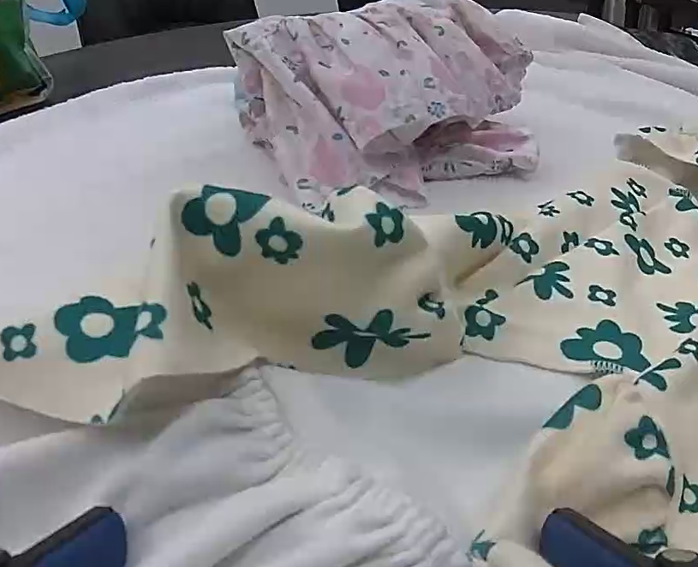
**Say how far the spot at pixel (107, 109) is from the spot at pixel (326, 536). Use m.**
approx 0.445 m

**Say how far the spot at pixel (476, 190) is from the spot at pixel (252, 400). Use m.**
approx 0.216 m

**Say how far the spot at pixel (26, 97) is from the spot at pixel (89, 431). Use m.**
approx 0.528 m

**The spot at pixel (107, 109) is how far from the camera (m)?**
0.474 m from the camera.

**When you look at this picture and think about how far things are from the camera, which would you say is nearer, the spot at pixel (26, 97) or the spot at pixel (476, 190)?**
The spot at pixel (476, 190) is nearer.

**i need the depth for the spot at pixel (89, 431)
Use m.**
About 0.143 m.

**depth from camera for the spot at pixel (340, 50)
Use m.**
About 0.310 m from the camera.

